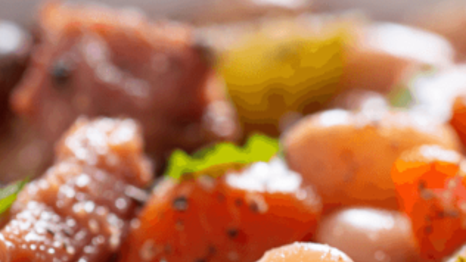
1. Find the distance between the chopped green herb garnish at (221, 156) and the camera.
8.7 in
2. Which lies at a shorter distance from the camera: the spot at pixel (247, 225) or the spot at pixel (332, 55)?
the spot at pixel (247, 225)
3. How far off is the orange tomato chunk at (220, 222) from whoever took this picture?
8.5 in
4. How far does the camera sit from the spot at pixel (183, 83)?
9.4 in
